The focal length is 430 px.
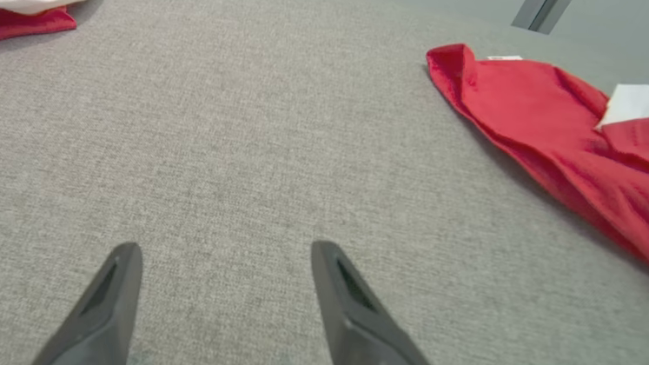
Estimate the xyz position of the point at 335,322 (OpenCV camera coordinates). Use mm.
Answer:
(2, 28, 85)

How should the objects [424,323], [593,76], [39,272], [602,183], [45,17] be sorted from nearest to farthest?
[39,272], [424,323], [602,183], [45,17], [593,76]

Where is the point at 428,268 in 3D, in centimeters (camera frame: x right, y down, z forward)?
(3.9, 3.4, 17.1)

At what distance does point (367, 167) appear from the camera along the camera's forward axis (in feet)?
0.665

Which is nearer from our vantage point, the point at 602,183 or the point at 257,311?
the point at 257,311

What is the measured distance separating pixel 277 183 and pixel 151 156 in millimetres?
56

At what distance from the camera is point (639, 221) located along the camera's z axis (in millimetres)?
197

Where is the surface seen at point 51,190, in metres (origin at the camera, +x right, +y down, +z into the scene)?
(-0.106, 0.002, 0.149)

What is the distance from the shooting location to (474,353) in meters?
0.152

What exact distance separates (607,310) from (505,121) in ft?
0.365

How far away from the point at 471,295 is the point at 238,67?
166 mm

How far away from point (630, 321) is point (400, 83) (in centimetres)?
16.0

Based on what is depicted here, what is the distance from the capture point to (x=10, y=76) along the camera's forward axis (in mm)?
193

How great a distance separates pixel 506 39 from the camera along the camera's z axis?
382 millimetres

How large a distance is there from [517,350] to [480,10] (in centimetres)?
67.3

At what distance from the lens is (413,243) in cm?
17.8

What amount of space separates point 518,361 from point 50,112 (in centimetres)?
21.6

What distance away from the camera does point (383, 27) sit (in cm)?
33.8

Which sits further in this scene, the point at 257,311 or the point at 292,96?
the point at 292,96

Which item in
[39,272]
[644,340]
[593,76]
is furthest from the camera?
[593,76]

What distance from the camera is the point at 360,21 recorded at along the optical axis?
337mm

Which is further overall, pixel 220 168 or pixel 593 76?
pixel 593 76

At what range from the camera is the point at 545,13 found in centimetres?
74.3
